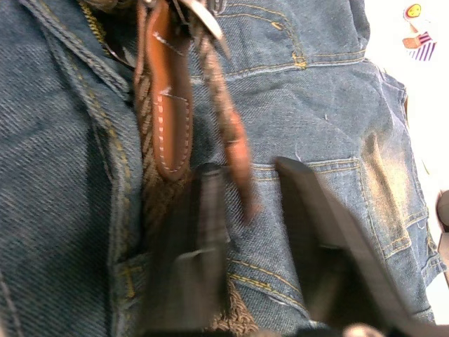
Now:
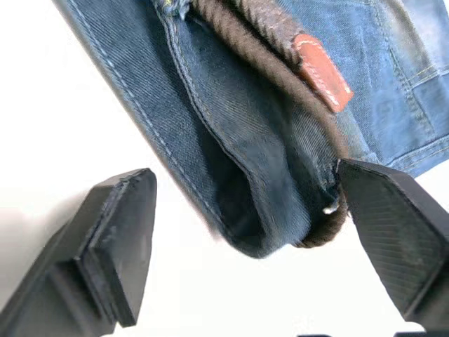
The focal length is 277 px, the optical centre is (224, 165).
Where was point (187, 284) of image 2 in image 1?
out of view
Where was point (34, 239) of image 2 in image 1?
out of view
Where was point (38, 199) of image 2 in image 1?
out of view
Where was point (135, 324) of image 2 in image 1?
out of view
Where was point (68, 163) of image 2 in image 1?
out of view
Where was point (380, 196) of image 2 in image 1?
on the gripper
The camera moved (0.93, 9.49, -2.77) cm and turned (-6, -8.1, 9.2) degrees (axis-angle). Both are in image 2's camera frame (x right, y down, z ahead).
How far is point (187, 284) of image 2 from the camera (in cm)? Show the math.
Match in image 1: out of view, so can't triangulate
Depth by eye ≈ 10.7 cm
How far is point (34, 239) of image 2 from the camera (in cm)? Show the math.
Match in image 1: out of view, so can't triangulate
Depth by eye ≈ 8.5 cm
